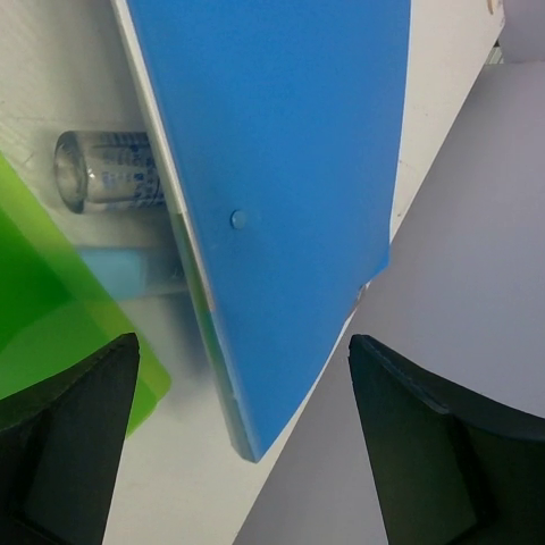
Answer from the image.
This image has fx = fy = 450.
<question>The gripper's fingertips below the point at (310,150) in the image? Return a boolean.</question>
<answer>true</answer>
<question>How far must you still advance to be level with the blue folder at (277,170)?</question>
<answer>approx. 3.4 in</answer>
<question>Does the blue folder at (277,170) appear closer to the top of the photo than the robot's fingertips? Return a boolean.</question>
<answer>true</answer>
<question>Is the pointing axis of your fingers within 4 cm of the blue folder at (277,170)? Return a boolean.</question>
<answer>true</answer>
